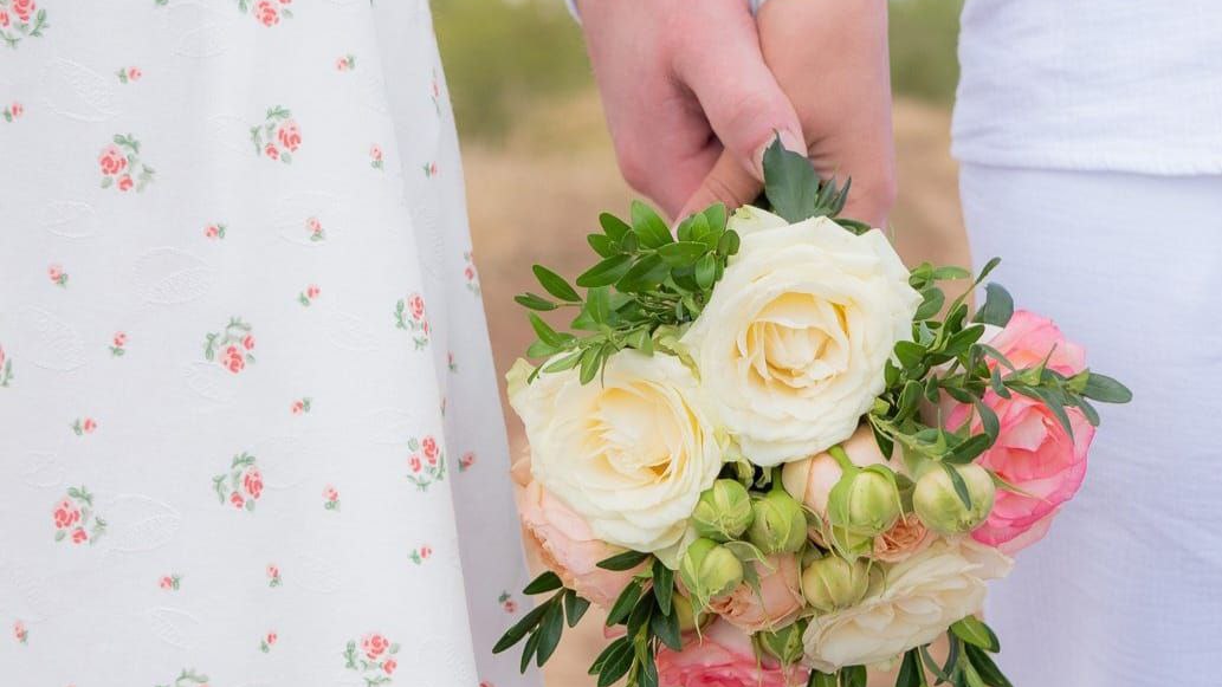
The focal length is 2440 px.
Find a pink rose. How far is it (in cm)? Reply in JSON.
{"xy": [1030, 440], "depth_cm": 85.8}
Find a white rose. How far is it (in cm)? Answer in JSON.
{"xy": [800, 335], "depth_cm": 85.5}
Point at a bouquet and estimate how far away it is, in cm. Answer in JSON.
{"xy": [793, 462], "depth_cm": 86.1}
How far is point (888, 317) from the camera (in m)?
0.863
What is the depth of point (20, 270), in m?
0.875
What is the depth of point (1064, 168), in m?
1.010
